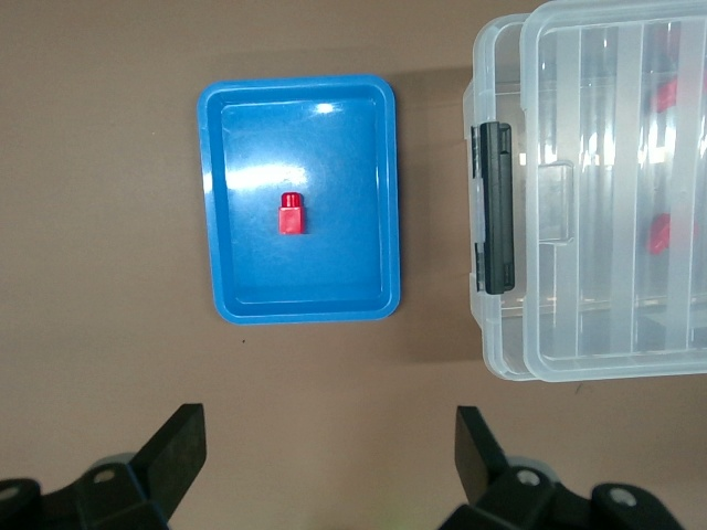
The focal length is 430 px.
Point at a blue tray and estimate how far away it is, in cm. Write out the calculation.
Position in the image: (315, 137)
Edge pixels: (294, 78), (306, 322)
Apparent size = √((306 - 294)² + (322 - 78)²) = 244 px
Actual size ≈ 33.3 cm
Depth = focal length × actual size / apparent size = 430 × 33.3 / 244 = 58.7 cm
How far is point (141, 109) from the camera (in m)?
0.594
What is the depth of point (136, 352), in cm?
65.0
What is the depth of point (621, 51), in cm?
43.6
